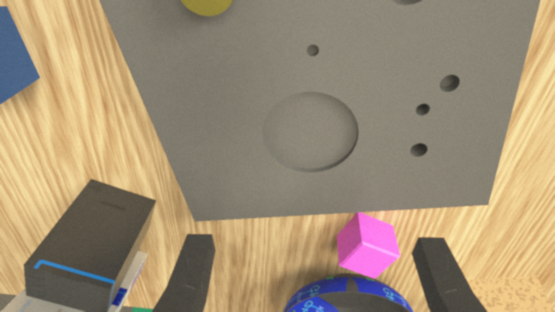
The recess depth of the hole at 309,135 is 0.004 m.
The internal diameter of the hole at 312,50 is 0.006 m.
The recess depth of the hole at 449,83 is 0.006 m.
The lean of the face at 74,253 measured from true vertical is 0 degrees.
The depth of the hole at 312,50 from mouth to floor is 0.004 m.
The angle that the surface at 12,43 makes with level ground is 90 degrees.
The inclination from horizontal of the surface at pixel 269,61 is 0 degrees.
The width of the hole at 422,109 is 0.007 m.
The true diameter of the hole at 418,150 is 0.009 m.
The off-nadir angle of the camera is 37 degrees.
